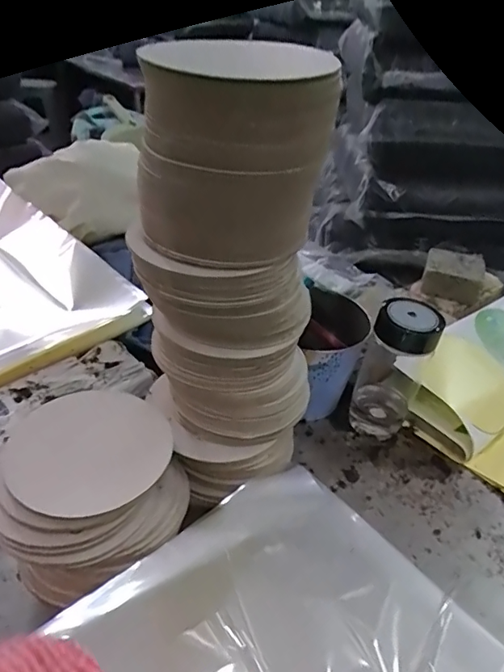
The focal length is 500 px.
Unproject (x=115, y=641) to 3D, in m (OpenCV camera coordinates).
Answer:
(-0.111, 0.250, 0.409)

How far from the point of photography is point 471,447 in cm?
65.0

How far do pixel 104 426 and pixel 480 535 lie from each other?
1.422 ft

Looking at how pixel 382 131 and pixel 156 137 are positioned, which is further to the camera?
pixel 382 131

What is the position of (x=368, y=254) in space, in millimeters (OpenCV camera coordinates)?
(416, -289, 1786)

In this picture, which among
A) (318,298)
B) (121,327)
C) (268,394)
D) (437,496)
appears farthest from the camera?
(318,298)

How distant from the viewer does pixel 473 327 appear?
77.0cm

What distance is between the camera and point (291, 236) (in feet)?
1.350

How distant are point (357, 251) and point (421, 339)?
1268 mm

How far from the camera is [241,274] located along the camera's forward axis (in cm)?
40.0

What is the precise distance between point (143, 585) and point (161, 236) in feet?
1.001

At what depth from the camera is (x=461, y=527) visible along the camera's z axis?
1.885 feet

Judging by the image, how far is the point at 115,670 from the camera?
400mm

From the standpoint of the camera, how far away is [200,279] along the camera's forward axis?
396mm

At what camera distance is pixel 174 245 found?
40.9 cm

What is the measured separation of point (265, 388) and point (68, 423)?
192mm

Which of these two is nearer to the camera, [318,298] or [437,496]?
[437,496]

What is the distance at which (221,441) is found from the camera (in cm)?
50.6

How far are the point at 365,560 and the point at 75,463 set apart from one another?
0.948 ft

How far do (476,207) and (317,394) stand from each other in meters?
1.282

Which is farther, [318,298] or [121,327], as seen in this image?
[318,298]

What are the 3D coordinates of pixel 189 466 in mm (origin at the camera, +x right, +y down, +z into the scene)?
(-65, 136, 522)

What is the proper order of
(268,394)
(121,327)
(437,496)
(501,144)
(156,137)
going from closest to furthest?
(156,137) < (268,394) < (437,496) < (121,327) < (501,144)
